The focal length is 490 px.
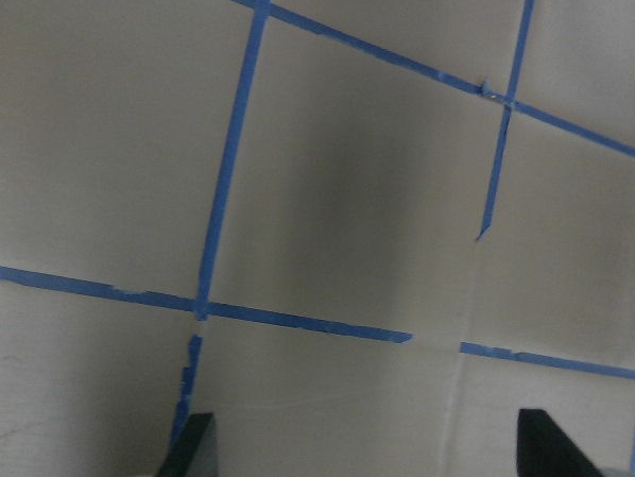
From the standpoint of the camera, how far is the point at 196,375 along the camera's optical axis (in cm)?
37.7

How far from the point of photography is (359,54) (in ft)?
1.37

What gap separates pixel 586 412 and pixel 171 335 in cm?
43.0

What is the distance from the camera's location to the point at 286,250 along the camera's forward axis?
39.9 cm

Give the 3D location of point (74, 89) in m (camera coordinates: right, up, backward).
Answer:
(-0.169, 0.103, -0.346)

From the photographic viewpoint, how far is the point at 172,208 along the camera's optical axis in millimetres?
370

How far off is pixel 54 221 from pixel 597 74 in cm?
52.1

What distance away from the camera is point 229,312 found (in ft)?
1.26

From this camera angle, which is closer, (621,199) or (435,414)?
(435,414)

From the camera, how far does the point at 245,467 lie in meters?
0.39

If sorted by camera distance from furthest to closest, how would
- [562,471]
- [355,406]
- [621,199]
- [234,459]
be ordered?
[621,199] → [355,406] → [234,459] → [562,471]

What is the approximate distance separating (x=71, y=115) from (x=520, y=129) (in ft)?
1.28

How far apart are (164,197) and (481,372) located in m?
0.33

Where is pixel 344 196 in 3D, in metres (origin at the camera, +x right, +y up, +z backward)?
(0.023, 0.036, -0.415)

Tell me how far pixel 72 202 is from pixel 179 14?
15.8 centimetres

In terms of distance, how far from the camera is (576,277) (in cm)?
50.2

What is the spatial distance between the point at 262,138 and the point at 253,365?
18.0 centimetres

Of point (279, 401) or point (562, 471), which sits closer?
point (562, 471)

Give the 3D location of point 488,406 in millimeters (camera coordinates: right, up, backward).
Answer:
(165, -161, -468)

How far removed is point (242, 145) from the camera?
0.39 meters

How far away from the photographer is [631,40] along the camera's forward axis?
51.8cm

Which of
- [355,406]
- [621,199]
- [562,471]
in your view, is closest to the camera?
[562,471]

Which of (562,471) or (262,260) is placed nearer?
(562,471)
